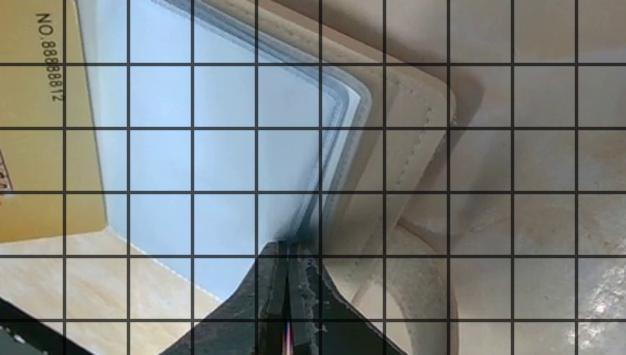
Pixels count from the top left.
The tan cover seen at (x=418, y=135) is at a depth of 0.113 m.
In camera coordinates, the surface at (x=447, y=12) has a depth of 0.098 m.
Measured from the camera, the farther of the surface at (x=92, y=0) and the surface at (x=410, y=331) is the surface at (x=410, y=331).
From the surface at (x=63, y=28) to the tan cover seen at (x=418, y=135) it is 0.077 m.
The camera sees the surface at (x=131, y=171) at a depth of 0.159 m.
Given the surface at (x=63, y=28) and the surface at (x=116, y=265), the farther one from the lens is the surface at (x=116, y=265).
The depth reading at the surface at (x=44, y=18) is 0.128 m.
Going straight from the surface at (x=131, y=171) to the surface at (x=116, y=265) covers 0.073 m.
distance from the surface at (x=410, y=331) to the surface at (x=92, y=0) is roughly 0.103 m
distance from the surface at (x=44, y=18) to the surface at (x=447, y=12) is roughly 0.082 m
